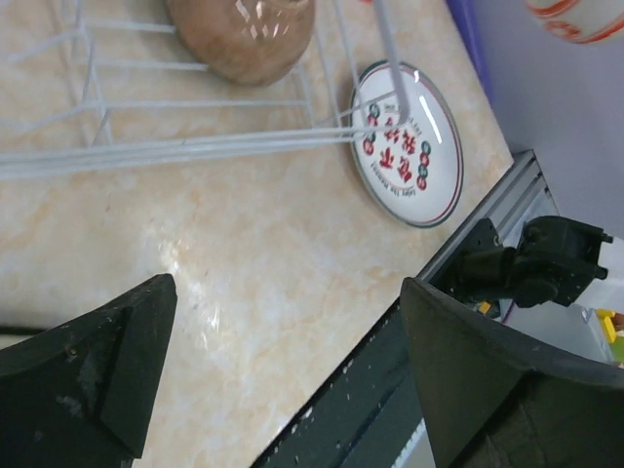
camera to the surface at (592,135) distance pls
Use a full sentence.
The image puts the surface at (592,135) at a depth of 0.671 m.

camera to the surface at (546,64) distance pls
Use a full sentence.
The image puts the surface at (546,64) at a depth of 0.658 m.

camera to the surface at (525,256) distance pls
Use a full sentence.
The image puts the surface at (525,256) at a depth of 0.447 m.

